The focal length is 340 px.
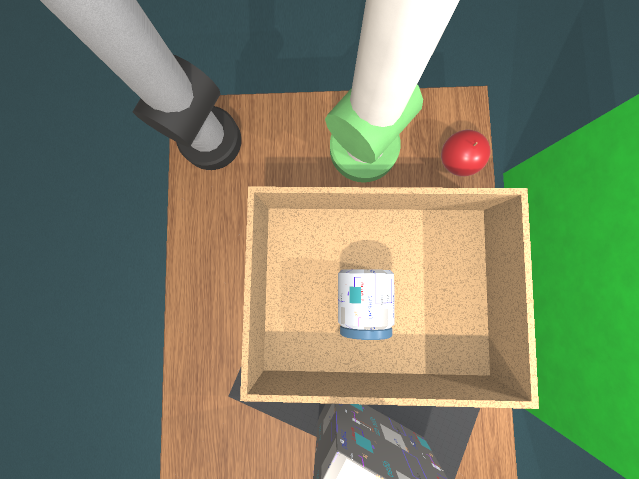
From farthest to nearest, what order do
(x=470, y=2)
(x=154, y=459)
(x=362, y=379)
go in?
(x=470, y=2) > (x=154, y=459) > (x=362, y=379)

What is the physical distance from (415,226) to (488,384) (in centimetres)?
27.4

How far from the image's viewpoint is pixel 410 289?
58.4 cm

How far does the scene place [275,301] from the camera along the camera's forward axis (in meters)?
0.589

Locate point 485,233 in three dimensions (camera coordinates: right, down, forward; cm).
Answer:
(28.9, -1.1, 58.7)

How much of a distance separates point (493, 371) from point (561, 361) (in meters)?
0.551

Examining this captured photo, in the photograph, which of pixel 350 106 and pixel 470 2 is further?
pixel 470 2

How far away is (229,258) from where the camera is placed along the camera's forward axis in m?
0.602

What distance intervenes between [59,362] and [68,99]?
98.2cm

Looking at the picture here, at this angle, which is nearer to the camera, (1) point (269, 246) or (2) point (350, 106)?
(2) point (350, 106)

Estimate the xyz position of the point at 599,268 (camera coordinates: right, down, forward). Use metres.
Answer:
(0.658, 0.069, 0.793)

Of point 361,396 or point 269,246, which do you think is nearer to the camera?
point 361,396

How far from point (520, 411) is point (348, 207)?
3.416 feet

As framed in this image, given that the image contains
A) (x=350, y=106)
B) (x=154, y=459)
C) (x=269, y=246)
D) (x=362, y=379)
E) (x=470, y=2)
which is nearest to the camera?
(x=350, y=106)

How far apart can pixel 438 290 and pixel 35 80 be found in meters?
1.655

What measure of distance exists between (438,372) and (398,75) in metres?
0.471

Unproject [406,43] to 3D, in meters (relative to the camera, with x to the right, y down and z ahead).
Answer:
(0.072, -0.161, 0.276)

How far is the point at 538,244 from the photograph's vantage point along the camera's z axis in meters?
1.021

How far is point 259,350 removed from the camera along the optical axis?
1.772 feet

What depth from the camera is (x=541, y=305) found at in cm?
101.3

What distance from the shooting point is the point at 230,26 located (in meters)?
1.309

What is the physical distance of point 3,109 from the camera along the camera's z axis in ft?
4.267

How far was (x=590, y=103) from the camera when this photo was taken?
123.4 centimetres
